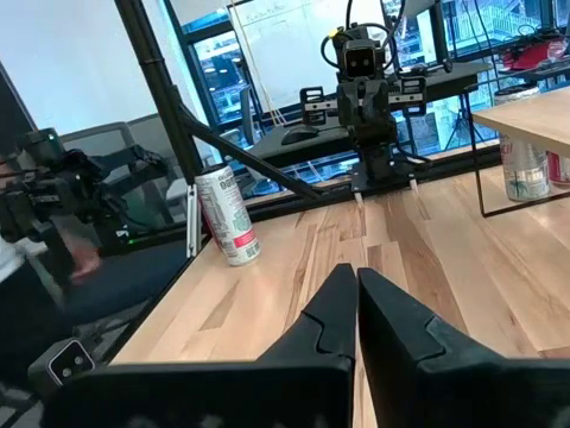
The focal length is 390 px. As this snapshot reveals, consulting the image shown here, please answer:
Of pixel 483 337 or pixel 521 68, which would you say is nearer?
pixel 483 337

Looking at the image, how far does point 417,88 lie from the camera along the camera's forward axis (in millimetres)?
529

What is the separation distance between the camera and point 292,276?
53.8 cm

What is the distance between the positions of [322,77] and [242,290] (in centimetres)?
311.4

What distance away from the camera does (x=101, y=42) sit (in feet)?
10.004

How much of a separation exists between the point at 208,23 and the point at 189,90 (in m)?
0.622

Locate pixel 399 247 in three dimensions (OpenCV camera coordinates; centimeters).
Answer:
(15.8, 4.6, 51.5)

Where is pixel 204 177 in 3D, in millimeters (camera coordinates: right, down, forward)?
(-115, -53, 578)

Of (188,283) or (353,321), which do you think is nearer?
(353,321)

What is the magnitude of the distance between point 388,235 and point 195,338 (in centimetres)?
29.8

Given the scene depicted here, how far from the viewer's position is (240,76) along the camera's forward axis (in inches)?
142.00

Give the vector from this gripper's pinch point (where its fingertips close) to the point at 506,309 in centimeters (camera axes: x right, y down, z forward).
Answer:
(18.4, 7.1, 23.1)

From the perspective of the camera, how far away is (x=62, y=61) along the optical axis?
2703 millimetres

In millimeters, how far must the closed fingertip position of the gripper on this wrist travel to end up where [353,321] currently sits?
38

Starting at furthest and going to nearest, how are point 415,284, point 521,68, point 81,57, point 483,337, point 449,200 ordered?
point 81,57 > point 521,68 > point 449,200 > point 415,284 > point 483,337

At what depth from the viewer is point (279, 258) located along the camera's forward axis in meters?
0.606

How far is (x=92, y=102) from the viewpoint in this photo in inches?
113.36

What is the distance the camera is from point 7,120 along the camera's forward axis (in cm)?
226.9

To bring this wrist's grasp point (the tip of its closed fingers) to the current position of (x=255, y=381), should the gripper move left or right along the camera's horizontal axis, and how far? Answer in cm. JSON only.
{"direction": "left", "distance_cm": 2.5}

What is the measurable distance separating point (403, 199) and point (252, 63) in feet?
10.311

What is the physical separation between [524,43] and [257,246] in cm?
270.4

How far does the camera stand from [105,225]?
898mm

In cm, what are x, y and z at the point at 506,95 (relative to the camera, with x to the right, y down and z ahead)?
(29.3, -15.7, 47.9)

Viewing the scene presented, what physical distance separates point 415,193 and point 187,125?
453 millimetres

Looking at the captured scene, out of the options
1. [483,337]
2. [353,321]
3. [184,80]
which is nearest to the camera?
[353,321]

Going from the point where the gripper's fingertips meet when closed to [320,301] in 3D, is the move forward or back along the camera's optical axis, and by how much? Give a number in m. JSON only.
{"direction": "back", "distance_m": 0.027}
